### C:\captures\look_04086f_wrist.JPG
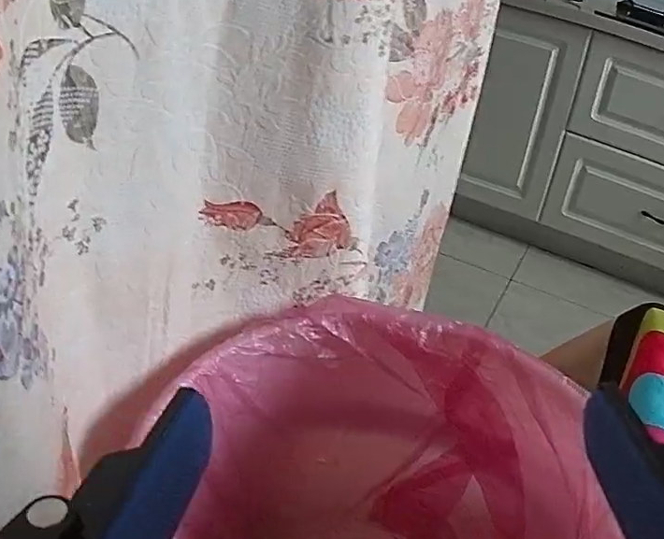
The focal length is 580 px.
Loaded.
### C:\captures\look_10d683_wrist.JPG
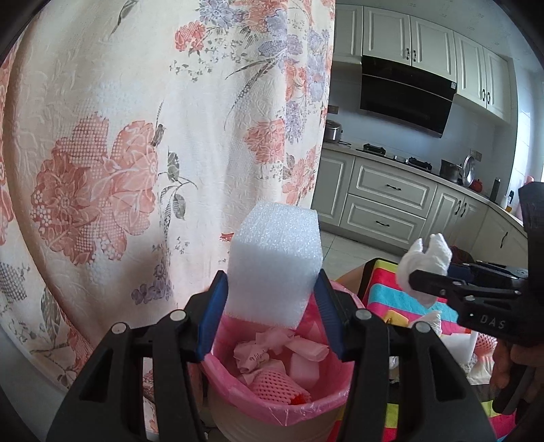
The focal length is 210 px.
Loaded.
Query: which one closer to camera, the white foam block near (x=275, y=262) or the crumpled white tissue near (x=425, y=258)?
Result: the white foam block
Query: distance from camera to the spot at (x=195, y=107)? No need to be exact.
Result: approx. 180 millimetres
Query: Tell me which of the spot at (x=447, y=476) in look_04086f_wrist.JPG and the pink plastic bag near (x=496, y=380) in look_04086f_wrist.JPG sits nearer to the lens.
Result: the pink plastic bag near (x=496, y=380) in look_04086f_wrist.JPG
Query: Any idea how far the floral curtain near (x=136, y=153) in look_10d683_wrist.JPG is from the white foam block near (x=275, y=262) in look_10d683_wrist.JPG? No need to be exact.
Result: approx. 112 millimetres
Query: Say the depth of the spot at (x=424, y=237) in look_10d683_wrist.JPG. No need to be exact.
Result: approx. 1450 millimetres
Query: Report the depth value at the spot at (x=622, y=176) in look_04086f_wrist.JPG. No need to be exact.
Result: approx. 1569 millimetres
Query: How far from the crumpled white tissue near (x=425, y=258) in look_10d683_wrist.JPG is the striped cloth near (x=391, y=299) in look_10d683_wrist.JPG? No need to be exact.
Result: approx. 299 millimetres
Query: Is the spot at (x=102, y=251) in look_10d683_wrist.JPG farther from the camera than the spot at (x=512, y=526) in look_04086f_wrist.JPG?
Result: no
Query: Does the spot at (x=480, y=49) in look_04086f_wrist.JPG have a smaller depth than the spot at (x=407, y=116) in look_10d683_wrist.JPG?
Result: yes
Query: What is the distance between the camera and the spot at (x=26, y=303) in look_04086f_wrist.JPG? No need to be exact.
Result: approx. 153 millimetres
